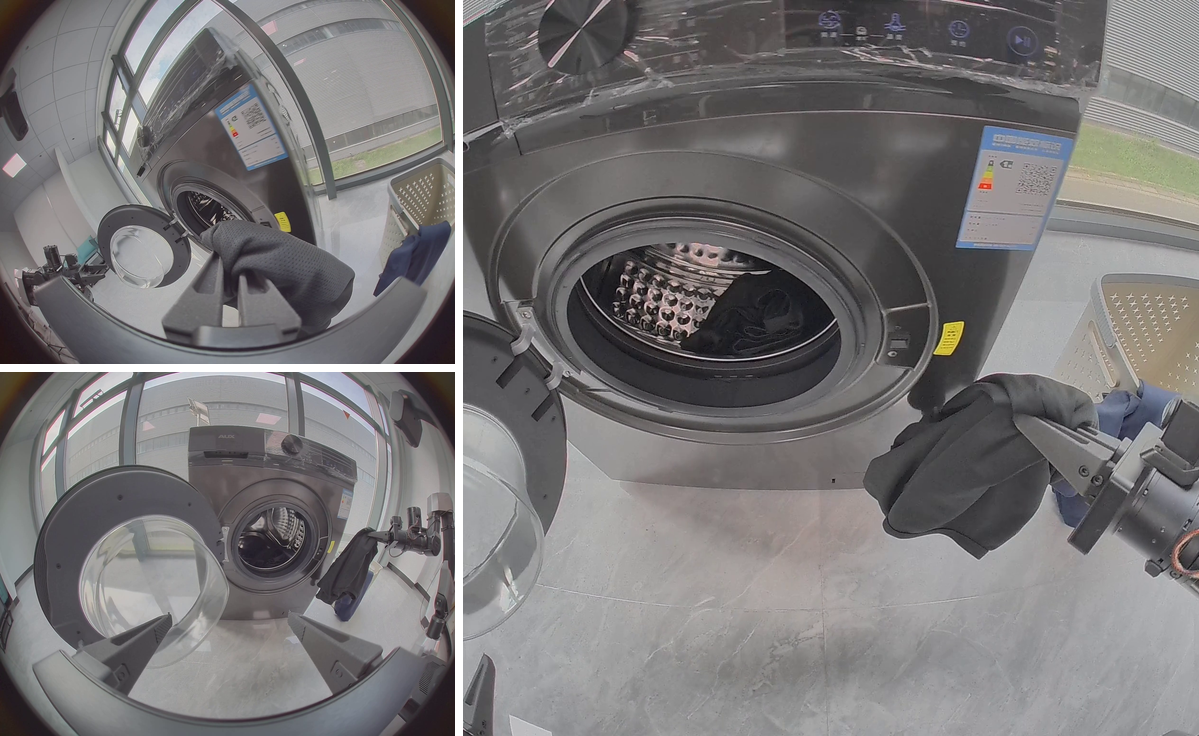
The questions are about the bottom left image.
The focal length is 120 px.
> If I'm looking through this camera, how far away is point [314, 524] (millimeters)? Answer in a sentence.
The estimated depth of point [314, 524] from the camera is 378 mm.
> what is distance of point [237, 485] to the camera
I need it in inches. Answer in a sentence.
Along the camera's viewing axis, point [237, 485] is 12.8 in out.
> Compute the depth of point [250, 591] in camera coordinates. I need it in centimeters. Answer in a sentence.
Point [250, 591] appears at a camera distance of 51.9 cm.
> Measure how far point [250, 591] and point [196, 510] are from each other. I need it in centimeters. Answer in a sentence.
Measured point to point, point [250, 591] and point [196, 510] are 40.9 cm apart.
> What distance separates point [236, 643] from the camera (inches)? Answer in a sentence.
Measured from the camera, point [236, 643] is 20.7 in away.
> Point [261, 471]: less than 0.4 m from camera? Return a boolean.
true
